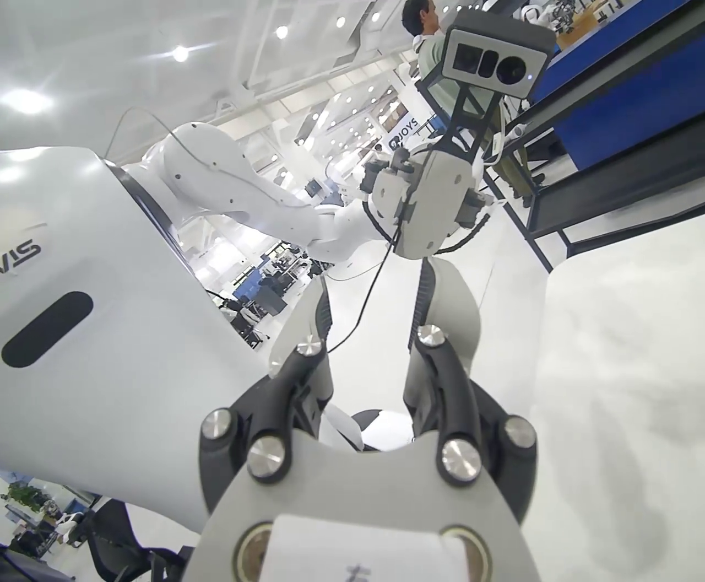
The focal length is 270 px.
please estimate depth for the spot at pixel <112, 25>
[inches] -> around 86.6 inches
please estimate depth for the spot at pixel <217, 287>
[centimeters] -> around 508.8 centimeters
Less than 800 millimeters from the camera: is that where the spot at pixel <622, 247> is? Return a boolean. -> true
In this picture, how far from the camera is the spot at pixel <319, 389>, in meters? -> around 0.084 meters
